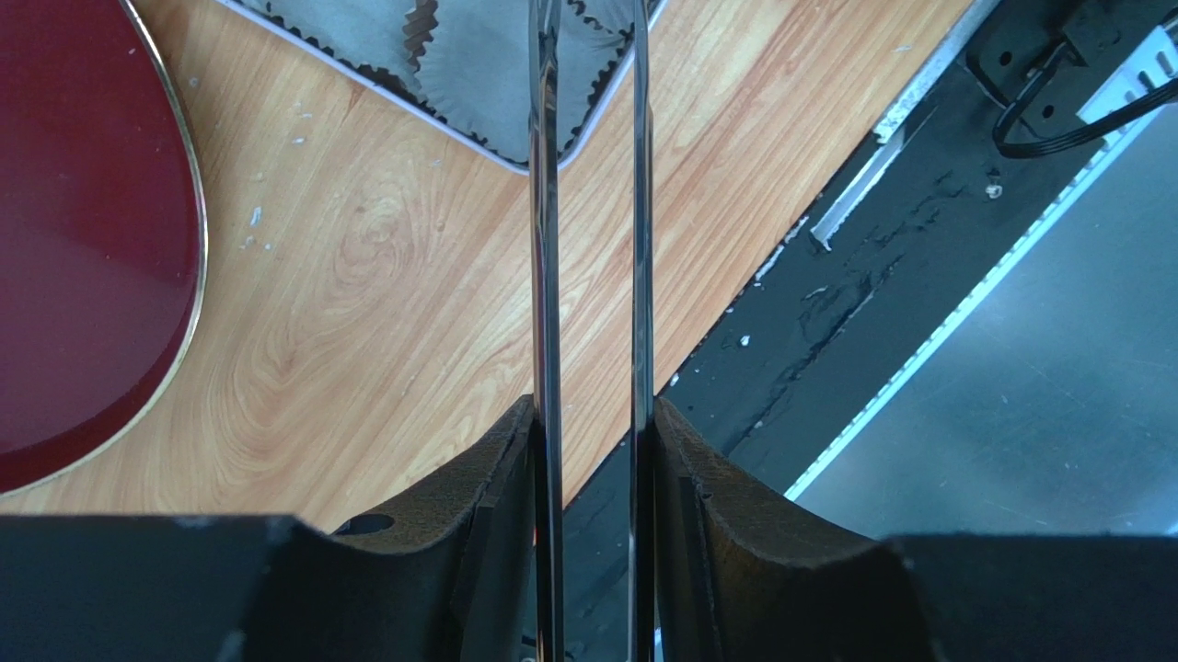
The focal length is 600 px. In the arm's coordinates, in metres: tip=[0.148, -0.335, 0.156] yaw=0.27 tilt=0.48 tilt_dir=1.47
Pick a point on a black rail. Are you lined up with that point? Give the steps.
Black rail: at (858, 303)
Where the gripper would land: (538, 250)
Offset right in the image ≈ 0.173 m
Offset up in the image ≈ -0.038 m
Image right, in the arm's axes = (cos(yaw), sin(yaw)) = (cos(0.27), sin(0.27)) = (0.964, 0.267)
Image up, in the arm's axes = (-sin(yaw), cos(yaw)) = (-0.267, 0.964)
Move = offset right × image right + offset up × image up = 0.173 × (0.964, 0.267) + (-0.038) × (-0.267, 0.964) = (0.177, 0.010) m
New position = tip + move = (0.148, -0.335) + (0.177, 0.010) = (0.325, -0.325) m
Length of the move = √(0.177² + 0.010²) = 0.177 m
Lined up (within 0.02 m)? 0.177 ≥ 0.02, so no
